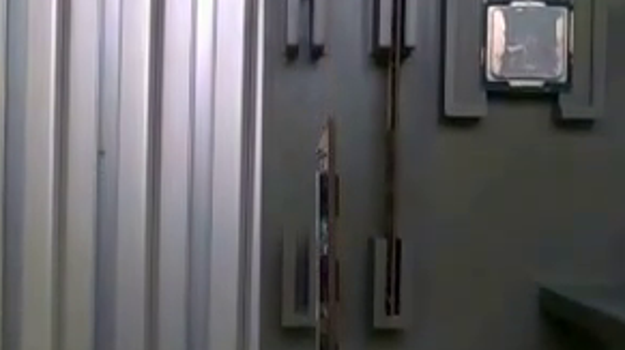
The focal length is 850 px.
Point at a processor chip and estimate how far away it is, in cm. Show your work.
Position in the image: (525, 31)
Edges: (527, 1), (527, 91)
Size in the image = 91 - 1 = 90 px
Physical size ≈ 3.6 cm
Depth = focal length · physical size / size in the image = 850 · 3.6 / 90 = 34.0 cm
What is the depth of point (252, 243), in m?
0.36
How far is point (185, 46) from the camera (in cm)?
35.6
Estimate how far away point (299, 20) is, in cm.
34.0
